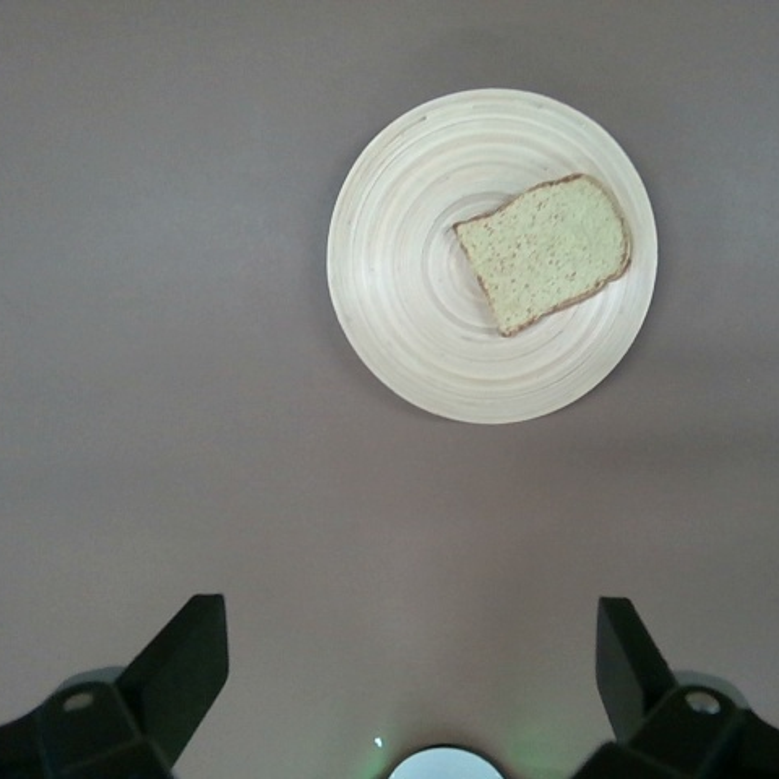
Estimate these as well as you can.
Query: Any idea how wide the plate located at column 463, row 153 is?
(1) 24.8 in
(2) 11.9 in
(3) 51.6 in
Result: (2)
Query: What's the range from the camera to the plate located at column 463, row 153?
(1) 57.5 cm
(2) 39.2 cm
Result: (1)
